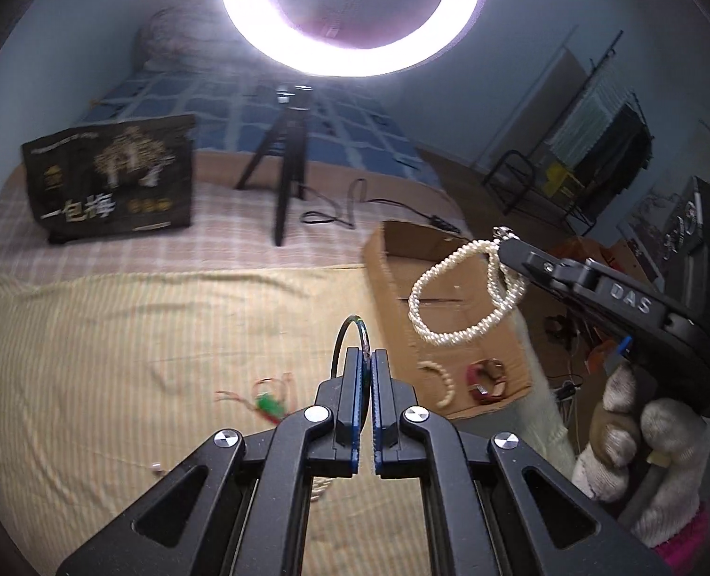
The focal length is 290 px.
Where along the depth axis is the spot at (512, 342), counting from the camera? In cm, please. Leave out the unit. 34.6
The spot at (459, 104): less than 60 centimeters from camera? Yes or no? No.
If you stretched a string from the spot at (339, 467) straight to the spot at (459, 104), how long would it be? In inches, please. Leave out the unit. 80.0
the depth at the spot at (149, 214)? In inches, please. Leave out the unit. 10.7
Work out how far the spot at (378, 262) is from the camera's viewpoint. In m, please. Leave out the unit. 0.335
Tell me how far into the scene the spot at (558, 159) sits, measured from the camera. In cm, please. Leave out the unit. 159.9
